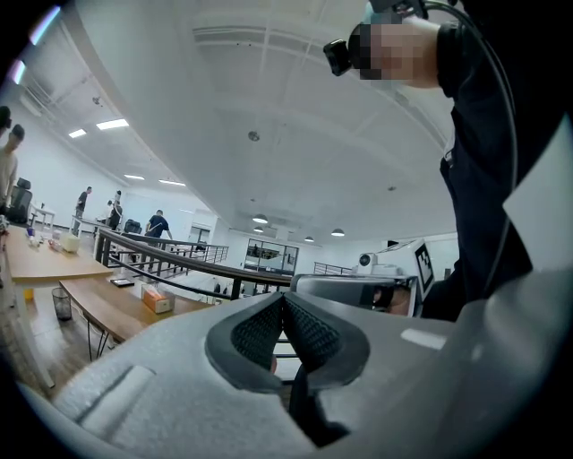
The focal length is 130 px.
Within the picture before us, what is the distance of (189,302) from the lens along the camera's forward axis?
2.700ft

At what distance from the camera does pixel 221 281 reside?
25.083 feet

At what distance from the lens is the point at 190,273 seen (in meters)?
3.490

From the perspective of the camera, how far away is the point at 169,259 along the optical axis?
3.039 feet

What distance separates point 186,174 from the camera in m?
2.201

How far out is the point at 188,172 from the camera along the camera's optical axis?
7.301ft

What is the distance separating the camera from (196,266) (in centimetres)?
97.4

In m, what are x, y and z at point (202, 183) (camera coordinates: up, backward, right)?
(1.087, -2.915, -1.978)

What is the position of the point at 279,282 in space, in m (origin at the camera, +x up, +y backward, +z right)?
(-0.477, -1.123, -0.038)

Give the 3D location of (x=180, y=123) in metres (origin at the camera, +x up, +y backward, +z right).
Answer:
(1.578, -1.421, -1.561)

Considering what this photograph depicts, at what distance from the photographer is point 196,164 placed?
2.354 metres

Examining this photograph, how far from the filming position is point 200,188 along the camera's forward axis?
115.79 inches
